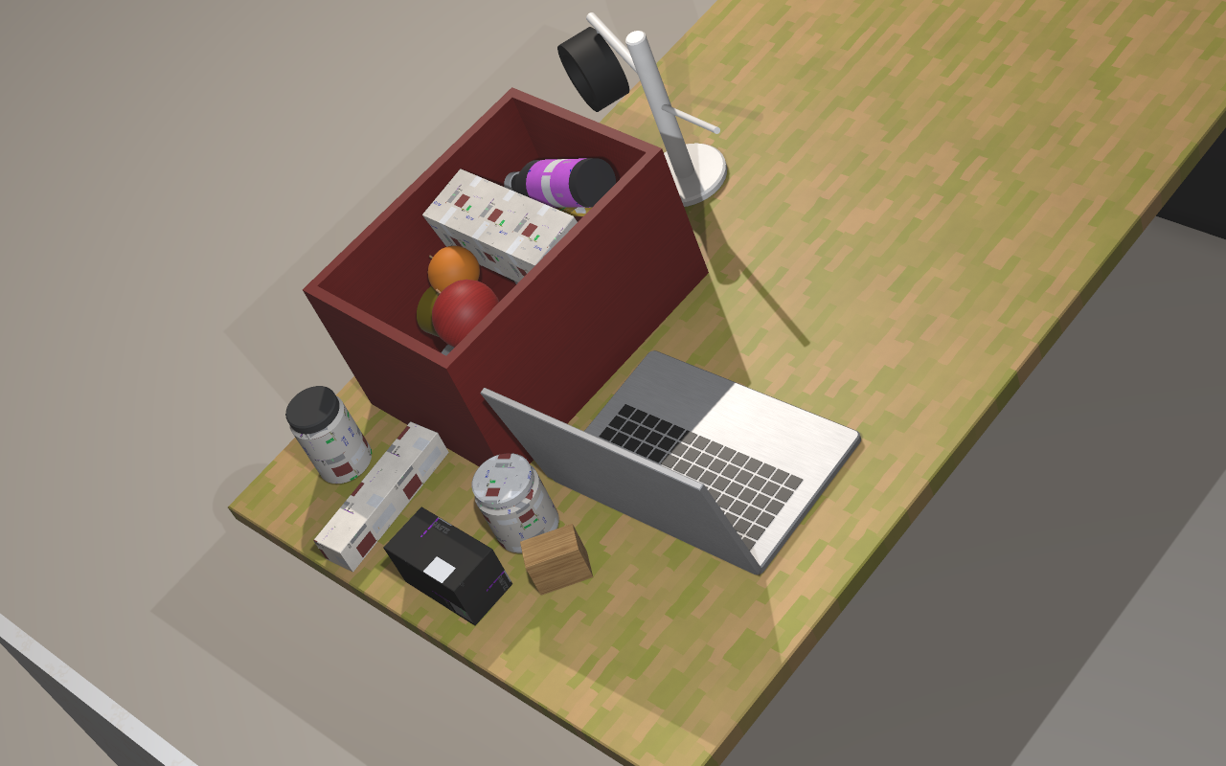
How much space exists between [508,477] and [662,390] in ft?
0.80

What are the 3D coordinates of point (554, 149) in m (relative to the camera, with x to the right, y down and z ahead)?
(-0.075, -0.295, 2.517)

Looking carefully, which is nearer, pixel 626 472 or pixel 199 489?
pixel 626 472

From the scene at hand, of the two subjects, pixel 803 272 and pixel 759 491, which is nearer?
pixel 759 491

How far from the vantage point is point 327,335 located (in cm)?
380.7

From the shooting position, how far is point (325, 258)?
3954 mm

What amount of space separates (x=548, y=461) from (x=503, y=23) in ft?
7.12

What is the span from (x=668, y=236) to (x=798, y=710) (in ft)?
2.95

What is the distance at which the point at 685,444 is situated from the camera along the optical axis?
7.609 feet

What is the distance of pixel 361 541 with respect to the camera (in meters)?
2.35

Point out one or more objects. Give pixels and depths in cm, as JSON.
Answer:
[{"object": "block", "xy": [556, 559], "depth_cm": 221.4}, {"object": "box", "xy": [448, 565], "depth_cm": 222.8}]

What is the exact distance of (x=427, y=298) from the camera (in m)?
2.44

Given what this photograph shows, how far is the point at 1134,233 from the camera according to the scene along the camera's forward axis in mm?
2360

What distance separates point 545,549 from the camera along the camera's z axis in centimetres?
222.2

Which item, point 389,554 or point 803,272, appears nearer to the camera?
point 389,554

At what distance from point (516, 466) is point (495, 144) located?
1.531 feet

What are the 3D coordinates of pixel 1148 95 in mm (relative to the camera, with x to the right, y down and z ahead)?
(668, -359, 2478)

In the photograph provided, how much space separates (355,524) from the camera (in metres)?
2.35
